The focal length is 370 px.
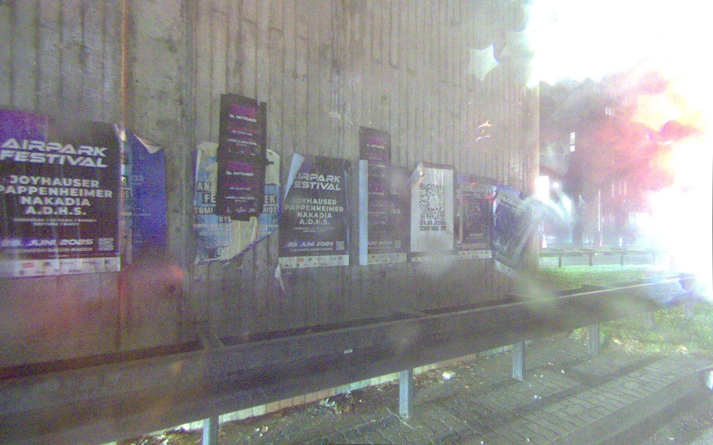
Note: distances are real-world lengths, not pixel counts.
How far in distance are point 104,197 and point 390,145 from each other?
7.05 ft

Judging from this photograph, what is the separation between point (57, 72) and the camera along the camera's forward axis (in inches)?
78.5

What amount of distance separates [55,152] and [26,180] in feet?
0.63

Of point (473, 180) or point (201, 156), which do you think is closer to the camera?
point (201, 156)

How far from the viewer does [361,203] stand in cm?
302

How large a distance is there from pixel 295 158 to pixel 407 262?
1.36 m

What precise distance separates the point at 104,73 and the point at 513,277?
406 centimetres

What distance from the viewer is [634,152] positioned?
51352 millimetres

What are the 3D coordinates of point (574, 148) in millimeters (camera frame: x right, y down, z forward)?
(25307, -8676, 42973)

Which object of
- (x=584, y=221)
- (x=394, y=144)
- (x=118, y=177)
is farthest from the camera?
(x=584, y=221)

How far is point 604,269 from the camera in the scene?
10.9m

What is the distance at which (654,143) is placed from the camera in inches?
2074

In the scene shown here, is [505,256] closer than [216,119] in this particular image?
No

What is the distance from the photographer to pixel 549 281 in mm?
8621

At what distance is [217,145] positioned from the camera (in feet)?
8.07

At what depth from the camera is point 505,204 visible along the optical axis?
388 centimetres

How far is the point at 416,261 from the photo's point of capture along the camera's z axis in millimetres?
3396

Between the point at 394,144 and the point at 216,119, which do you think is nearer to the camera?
the point at 216,119

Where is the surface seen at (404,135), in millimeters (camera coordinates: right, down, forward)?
(414, -788, 3328)

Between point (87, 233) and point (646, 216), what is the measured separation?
65.0 meters

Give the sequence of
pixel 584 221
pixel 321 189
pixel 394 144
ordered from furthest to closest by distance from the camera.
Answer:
pixel 584 221 → pixel 394 144 → pixel 321 189

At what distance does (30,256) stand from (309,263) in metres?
1.63

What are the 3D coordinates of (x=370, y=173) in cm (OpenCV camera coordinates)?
(9, -43, 315)
